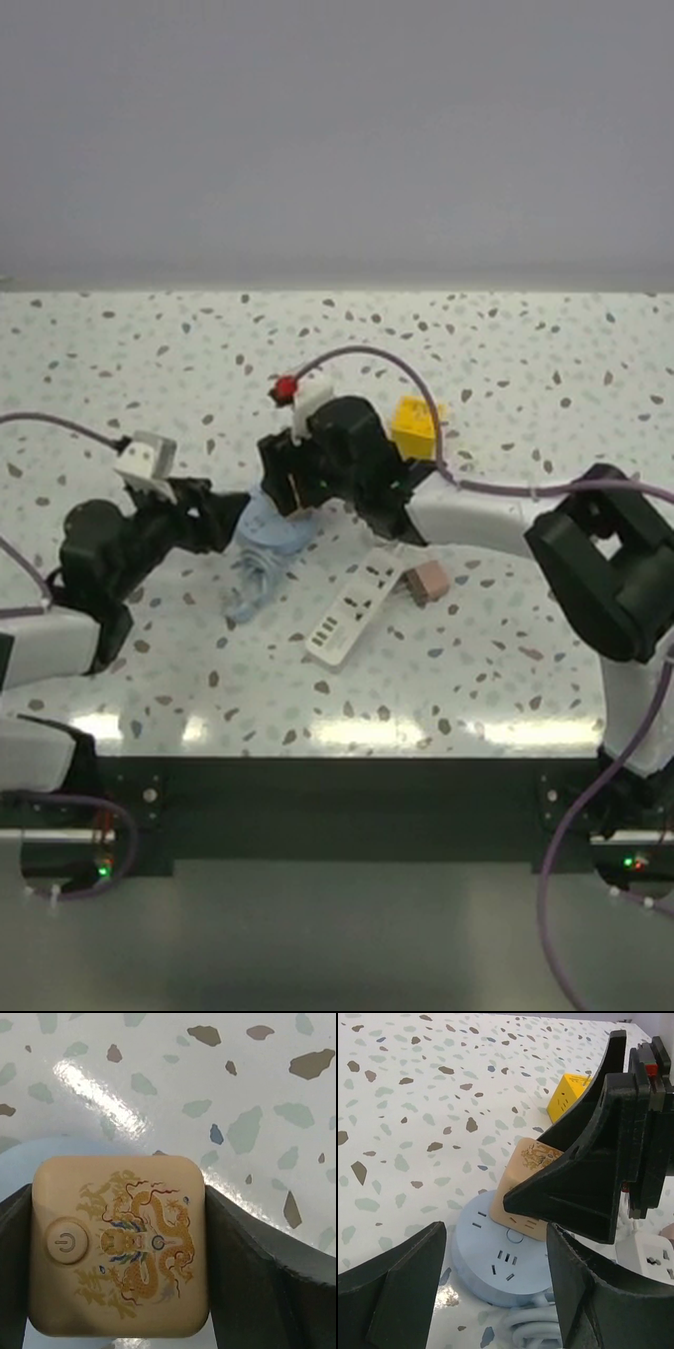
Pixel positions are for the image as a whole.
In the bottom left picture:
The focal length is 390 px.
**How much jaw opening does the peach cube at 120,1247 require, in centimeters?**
5 cm.

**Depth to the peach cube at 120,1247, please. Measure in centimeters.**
12 cm.

